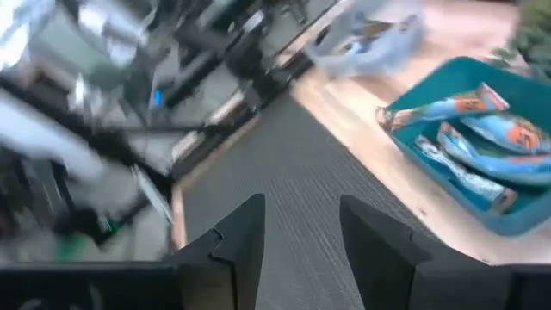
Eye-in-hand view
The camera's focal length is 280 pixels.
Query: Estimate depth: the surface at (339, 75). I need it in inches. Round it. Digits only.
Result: 22
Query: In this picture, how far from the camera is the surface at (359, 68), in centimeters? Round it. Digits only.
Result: 52
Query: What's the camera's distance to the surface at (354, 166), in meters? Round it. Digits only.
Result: 0.42
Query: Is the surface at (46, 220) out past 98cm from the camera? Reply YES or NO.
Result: NO
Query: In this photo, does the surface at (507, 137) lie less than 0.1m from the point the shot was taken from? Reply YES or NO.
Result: NO
